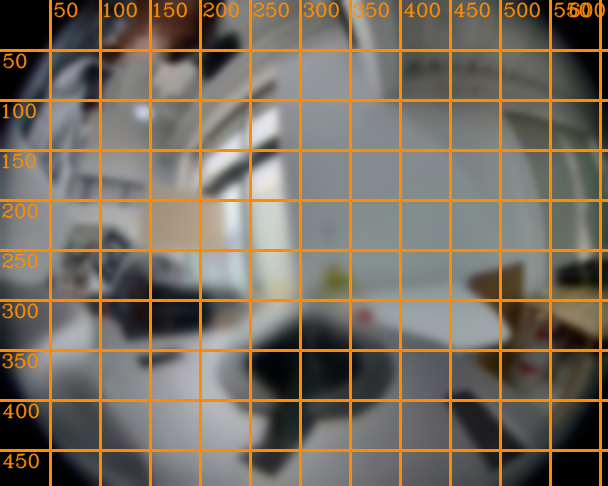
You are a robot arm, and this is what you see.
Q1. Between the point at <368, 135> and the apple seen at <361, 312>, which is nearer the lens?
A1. the apple seen at <361, 312>

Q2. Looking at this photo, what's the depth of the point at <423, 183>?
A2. 85.2 centimetres

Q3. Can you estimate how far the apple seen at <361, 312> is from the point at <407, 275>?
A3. 66.2 centimetres

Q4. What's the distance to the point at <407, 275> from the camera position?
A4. 90.4 centimetres

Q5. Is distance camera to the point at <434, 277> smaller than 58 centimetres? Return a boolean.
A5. false

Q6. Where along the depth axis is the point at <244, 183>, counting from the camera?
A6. 207.6 centimetres

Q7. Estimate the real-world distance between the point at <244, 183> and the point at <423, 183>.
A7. 228.2 centimetres

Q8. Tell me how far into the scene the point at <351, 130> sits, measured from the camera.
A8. 108.2 centimetres

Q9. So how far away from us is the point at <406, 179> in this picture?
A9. 91.0 centimetres

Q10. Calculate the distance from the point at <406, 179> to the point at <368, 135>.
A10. 51.7 centimetres

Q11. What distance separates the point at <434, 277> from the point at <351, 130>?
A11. 139.2 centimetres

